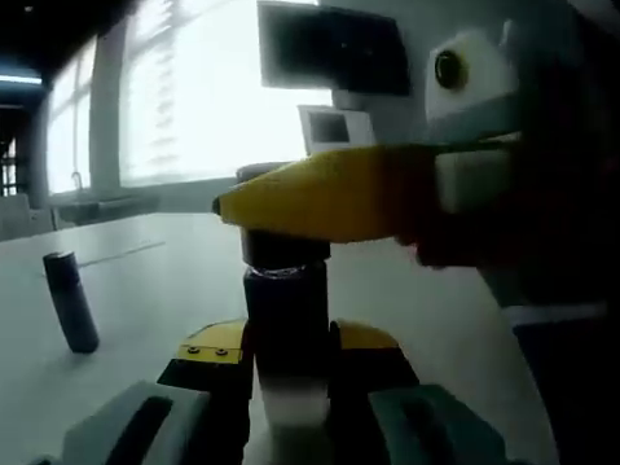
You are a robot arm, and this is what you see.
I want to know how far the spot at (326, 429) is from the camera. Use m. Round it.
0.11m
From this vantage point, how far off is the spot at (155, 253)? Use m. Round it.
0.46m
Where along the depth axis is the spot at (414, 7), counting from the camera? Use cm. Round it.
93cm
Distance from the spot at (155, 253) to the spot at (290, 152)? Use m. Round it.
1.00m
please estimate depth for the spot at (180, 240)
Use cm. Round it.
57cm
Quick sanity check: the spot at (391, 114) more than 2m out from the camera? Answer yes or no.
No
